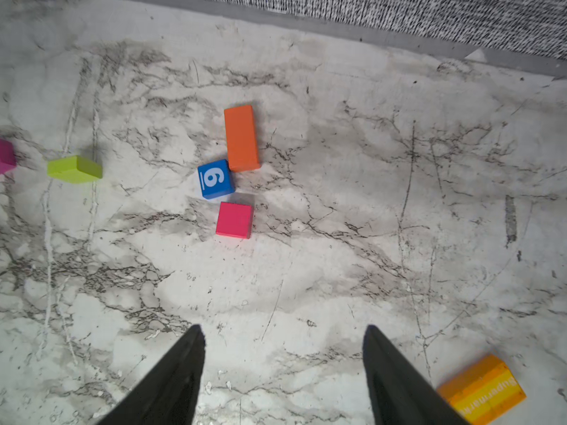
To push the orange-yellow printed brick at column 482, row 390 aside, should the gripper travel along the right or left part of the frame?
right

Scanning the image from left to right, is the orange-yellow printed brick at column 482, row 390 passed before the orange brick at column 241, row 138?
no

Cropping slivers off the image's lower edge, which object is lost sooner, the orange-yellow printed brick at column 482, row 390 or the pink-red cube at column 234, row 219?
the orange-yellow printed brick

